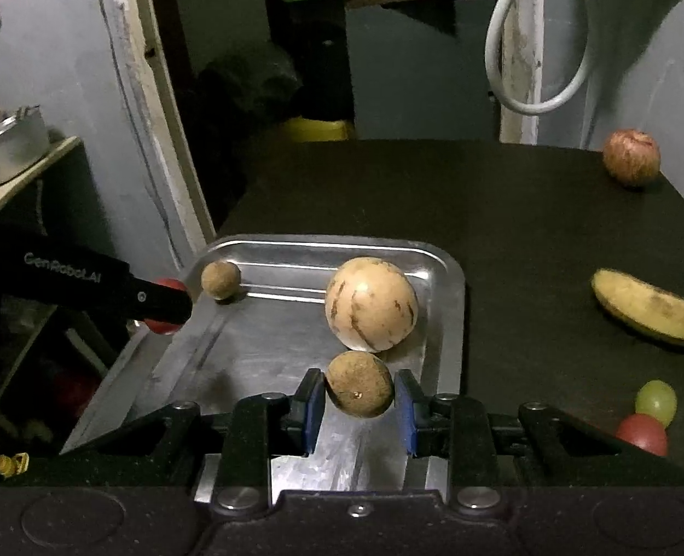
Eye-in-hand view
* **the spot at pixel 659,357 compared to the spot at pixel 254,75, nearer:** spot at pixel 659,357
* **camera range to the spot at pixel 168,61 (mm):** 756
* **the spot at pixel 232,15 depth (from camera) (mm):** 1569
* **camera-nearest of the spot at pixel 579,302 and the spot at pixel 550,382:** spot at pixel 550,382
